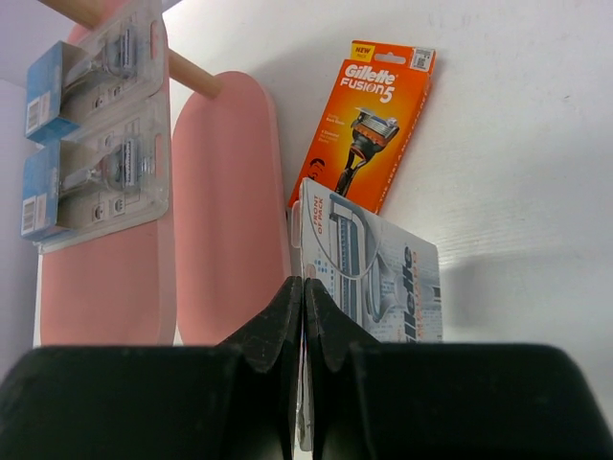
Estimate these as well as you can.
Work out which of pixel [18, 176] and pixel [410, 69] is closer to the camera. pixel [410, 69]
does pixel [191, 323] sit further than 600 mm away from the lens no
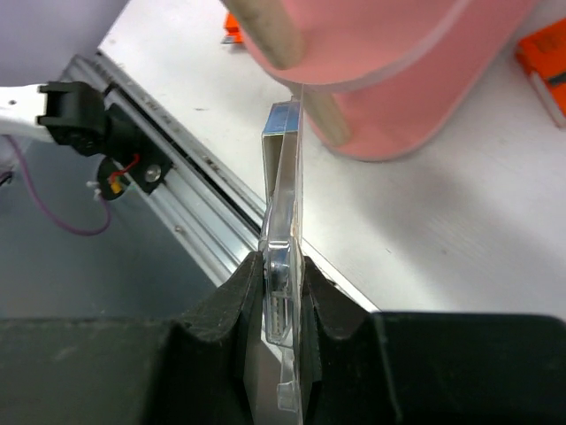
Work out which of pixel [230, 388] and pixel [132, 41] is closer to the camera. pixel [230, 388]
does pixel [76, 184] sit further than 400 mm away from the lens yes
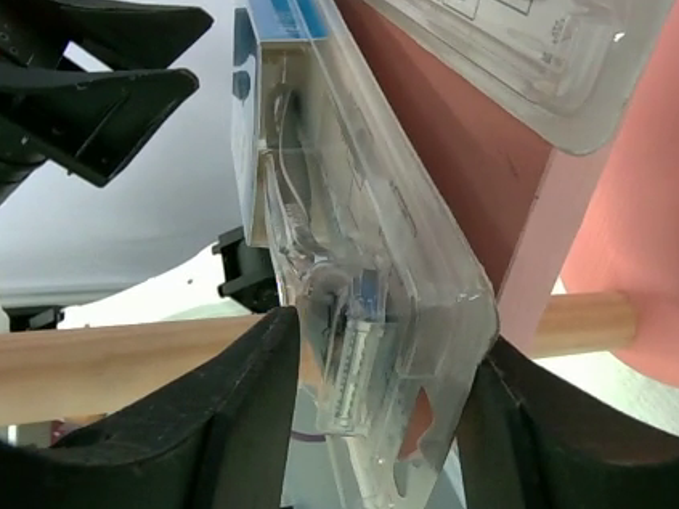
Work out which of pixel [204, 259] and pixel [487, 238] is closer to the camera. pixel [487, 238]
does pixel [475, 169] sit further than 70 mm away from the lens yes
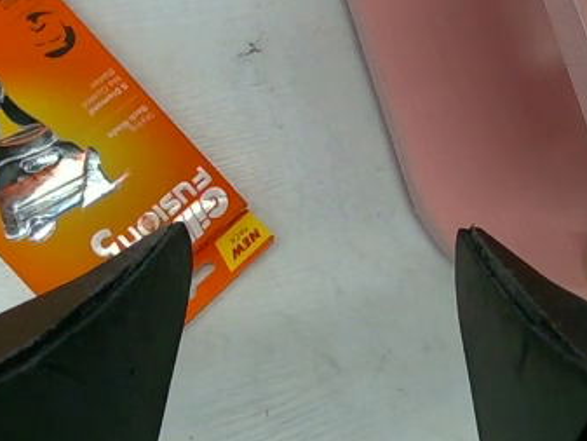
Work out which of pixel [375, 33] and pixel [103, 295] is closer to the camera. pixel [103, 295]
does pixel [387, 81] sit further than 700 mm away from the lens no
